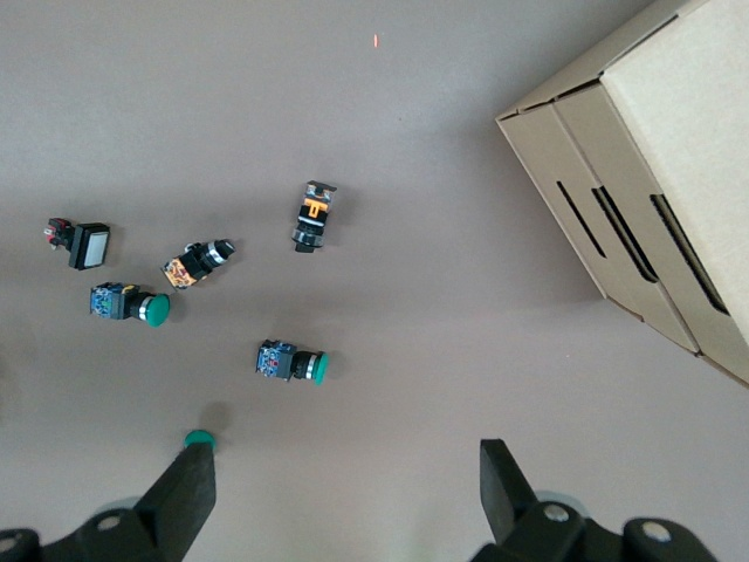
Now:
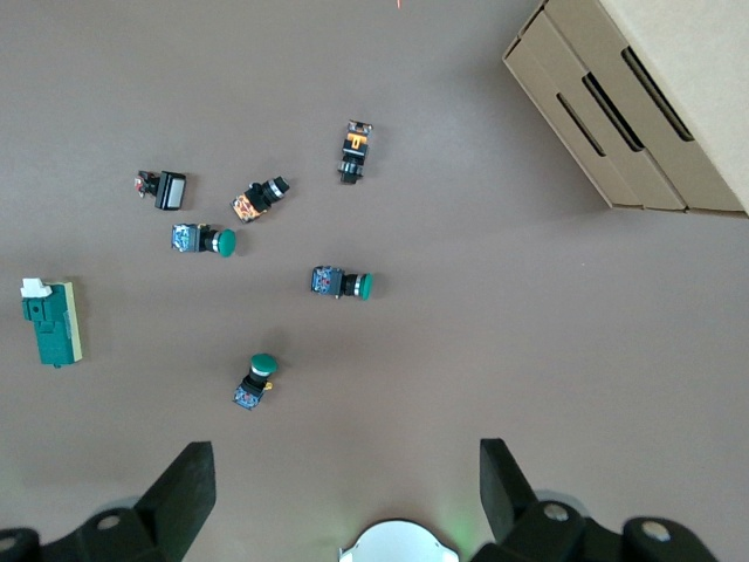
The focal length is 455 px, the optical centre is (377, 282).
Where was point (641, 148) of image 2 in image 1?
[655, 280]
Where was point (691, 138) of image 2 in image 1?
[725, 312]
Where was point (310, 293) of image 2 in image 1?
[255, 372]
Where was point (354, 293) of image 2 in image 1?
[305, 376]
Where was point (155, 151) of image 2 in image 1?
[71, 195]
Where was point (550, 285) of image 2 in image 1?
[529, 375]
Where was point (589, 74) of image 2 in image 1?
[602, 188]
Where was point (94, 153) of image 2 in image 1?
out of view
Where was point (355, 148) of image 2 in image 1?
[313, 216]
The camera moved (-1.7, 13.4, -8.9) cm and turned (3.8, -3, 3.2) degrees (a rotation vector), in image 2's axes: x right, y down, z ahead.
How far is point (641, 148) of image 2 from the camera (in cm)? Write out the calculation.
Same point in image 1: (655, 280)
Lens distortion: small
Without the rotation = (655, 280) rotated by (-3.8, 3, -3.2) degrees = (689, 294)
Parallax in y = 294 - 148 = 146 px
Pixels from centre = 294 - 282 = 12 px
Depth = (focal length × move down - pixels from centre × move ahead) / parallax = (455 × 13.4 - 12 × (-8.9)) / 146 = (6097 - (-106.8)) / 146 = 6203.8 / 146 = 42.5 cm
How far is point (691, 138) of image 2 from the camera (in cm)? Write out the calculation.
Same point in image 1: (725, 312)
Lens distortion: small
Without the rotation = (725, 312) rotated by (-3.8, 3, -3.2) degrees = (768, 323)
Parallax in y = 323 - 138 = 185 px
Pixels from centre = 323 - 282 = 41 px
Depth = (focal length × move down - pixels from centre × move ahead) / parallax = (455 × 13.4 - 41 × (-8.9)) / 185 = (6097 - (-364.9)) / 185 = 6461.9 / 185 = 34.9 cm
